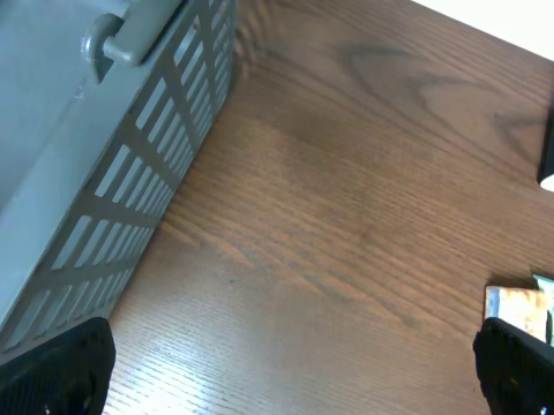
- Could you work out the distance between the surface at [148, 96] and the surface at [274, 173], in centimetres? Leave out the unit.
= 23.5
- whats closer to the camera the surface at [513, 316] or the surface at [148, 96]
= surface at [148, 96]
- what is distance of the surface at [259, 75] to the camera
(Unit: centimetres) Leave out the unit.
= 40.7
- What depth would a depth sensor at the camera report for the surface at [446, 243], in centimetres? Leave out the unit.
= 39.2
- What's the camera depth reading for the surface at [274, 173], in centimetres? Leave out the unit.
= 39.3
- Along the viewing direction, how far away is the surface at [142, 314], in centimetres? Leave out the unit.
= 36.6
